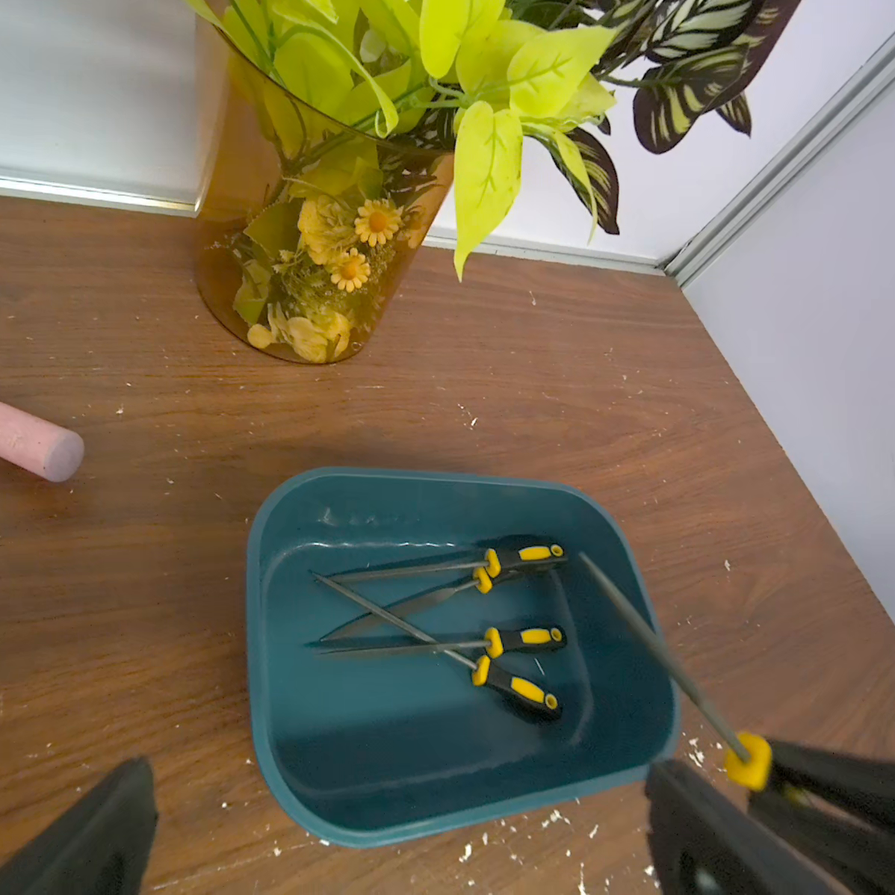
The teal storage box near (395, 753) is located 20.6 cm from the end effector's fingertips.
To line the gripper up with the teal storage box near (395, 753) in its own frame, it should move 0.1 cm right and 16.3 cm down.
